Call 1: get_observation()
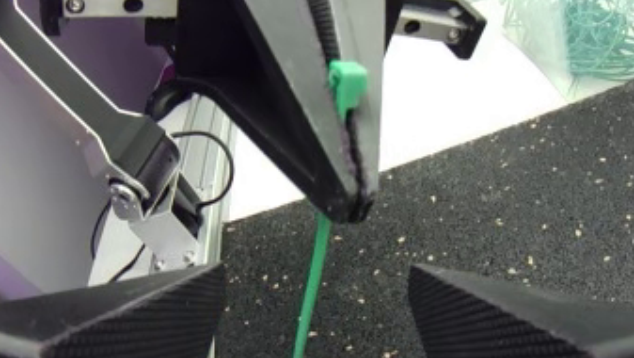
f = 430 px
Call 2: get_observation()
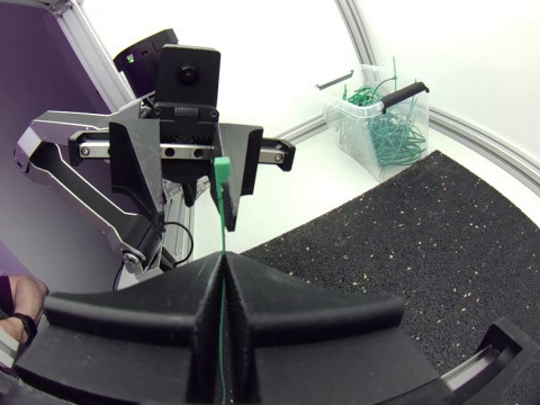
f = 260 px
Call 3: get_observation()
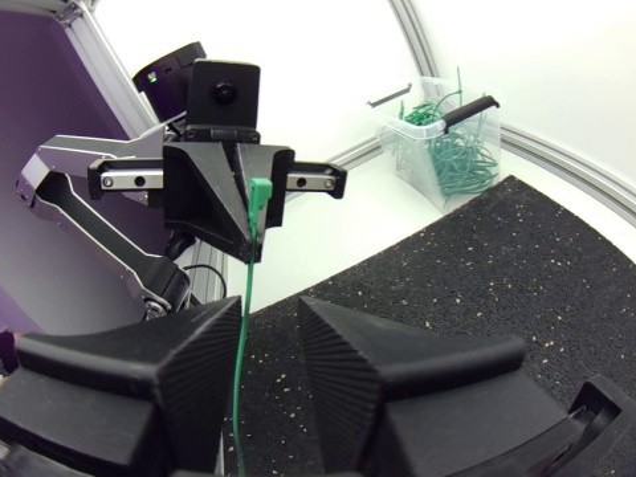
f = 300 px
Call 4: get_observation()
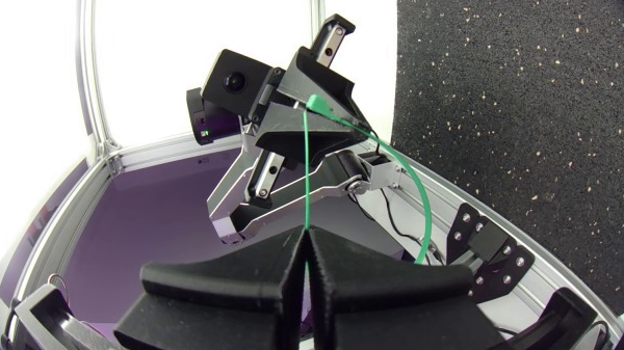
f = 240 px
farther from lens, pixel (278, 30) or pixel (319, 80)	pixel (278, 30)
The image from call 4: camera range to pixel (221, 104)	0.17 meters
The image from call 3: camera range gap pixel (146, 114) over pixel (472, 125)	0.15 meters
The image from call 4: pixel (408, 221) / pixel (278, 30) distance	0.67 meters
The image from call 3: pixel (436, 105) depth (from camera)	0.52 meters
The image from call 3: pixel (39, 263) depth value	1.01 meters
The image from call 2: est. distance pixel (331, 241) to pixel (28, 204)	1.62 meters
